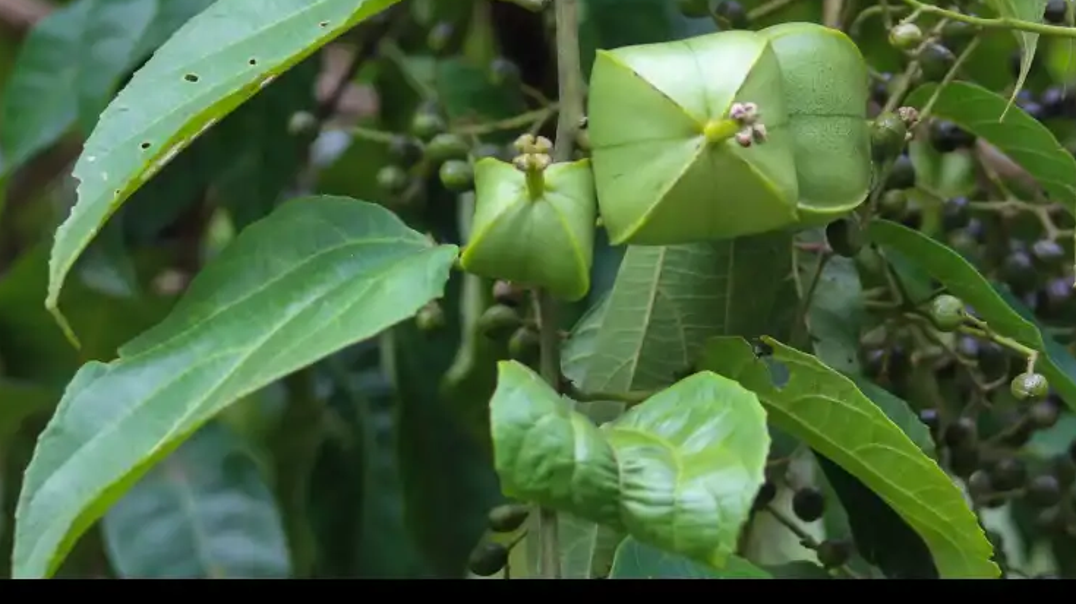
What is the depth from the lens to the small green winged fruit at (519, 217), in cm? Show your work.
Edge pixels: (528, 134), (528, 289)
Real size across the view ≈ 2.9 cm
Size in the image = 289 − 134 = 155 px
Focal length ≈ 3900 px
Distance = focal length × real size / size in the image = 3900 × 2.9 / 155 = 73.0 cm
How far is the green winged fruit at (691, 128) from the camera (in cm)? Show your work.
Edge pixels: (693, 37), (693, 242)
Real size across the view ≈ 3.8 cm
Size in the image = 242 − 37 = 205 px
Distance = focal length × real size / size in the image = 3900 × 3.8 / 205 = 72.3 cm
